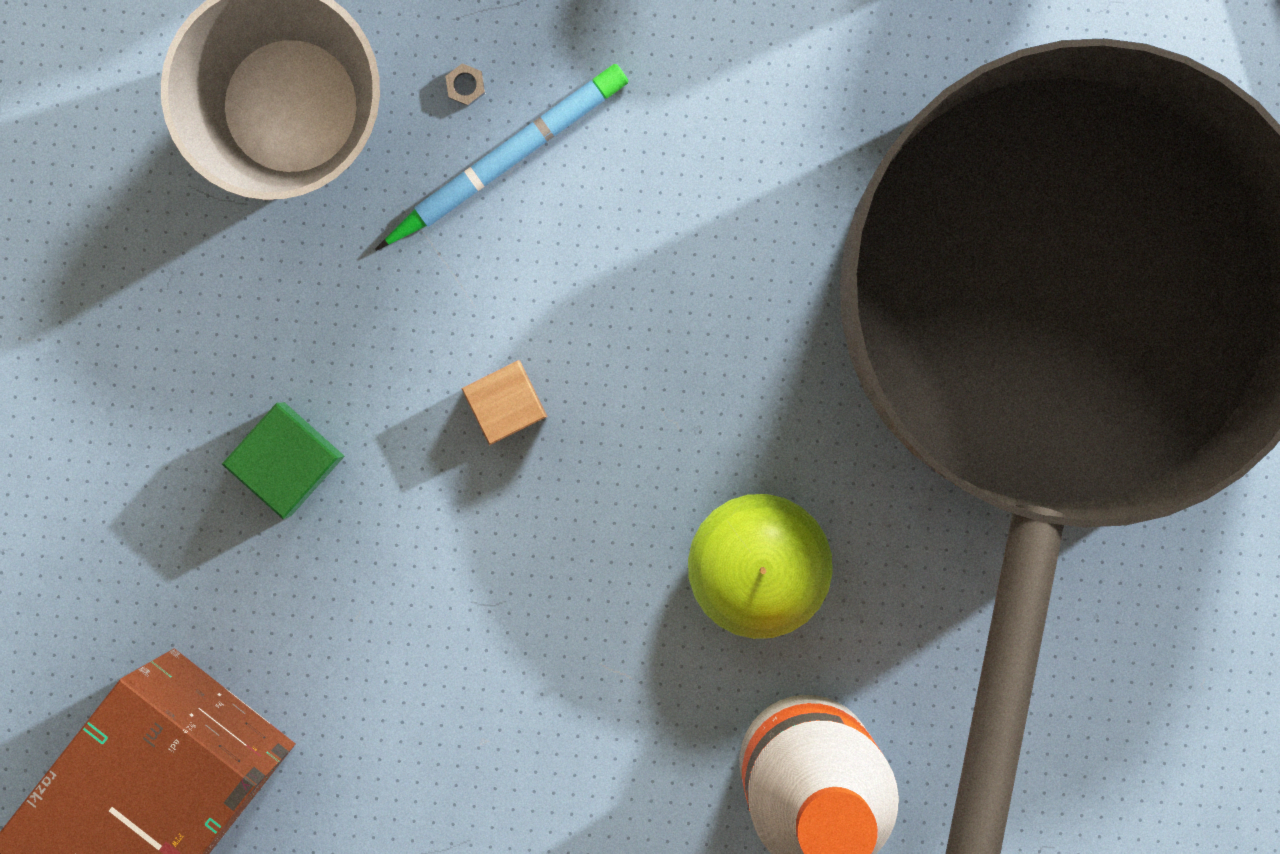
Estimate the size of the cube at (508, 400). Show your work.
True size ≈ 2.8 cm
Opposite edges: (475, 417), (533, 388)
Size in the image = √((533 − 475)² + (417 − 388)²) = 65 px
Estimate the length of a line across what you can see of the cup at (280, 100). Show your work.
True size ≈ 9.0 cm
Opposite edges: (161, 100), (378, 100)
Size in the image = 378 − 161 = 217 px
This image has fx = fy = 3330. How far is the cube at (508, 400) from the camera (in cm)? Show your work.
Distance from the camera = focal length × true size / size in the image = 3330 × 2.8 / 65 = 143.4 cm
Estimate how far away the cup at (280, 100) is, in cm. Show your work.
Distance from the camera = focal length × true size / size in the image = 3330 × 9.0 / 217 = 138.1 cm
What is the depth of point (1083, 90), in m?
1.471
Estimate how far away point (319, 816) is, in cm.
147.9
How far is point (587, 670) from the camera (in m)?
1.478
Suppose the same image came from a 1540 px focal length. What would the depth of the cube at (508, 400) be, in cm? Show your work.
Distance from the camera = focal length × true size / size in the image = 1540 × 2.8 / 65 = 66.3 cm
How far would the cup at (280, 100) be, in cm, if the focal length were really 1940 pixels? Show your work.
Distance from the camera = focal length × true size / size in the image = 1940 × 9.0 / 217 = 80.5 cm
